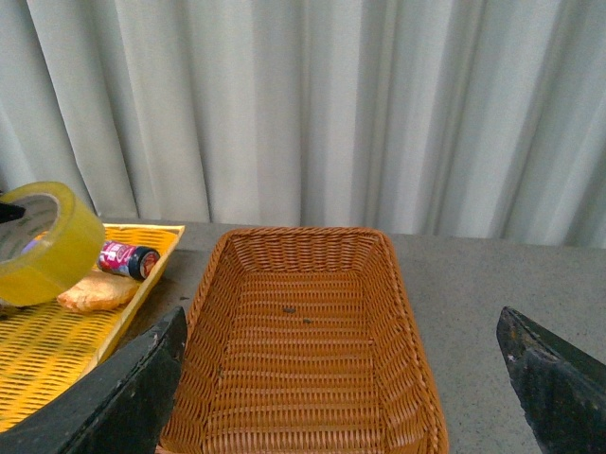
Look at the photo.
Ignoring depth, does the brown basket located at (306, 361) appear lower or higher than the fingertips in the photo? lower
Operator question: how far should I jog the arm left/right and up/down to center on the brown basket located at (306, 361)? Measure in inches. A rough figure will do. 0 in to the left, then 10 in down
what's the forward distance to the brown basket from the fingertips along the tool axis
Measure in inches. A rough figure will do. 8 in
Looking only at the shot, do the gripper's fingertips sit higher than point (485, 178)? no
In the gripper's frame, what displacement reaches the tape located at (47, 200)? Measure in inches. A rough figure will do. 9 in to the left, then 3 in down, then 9 in forward
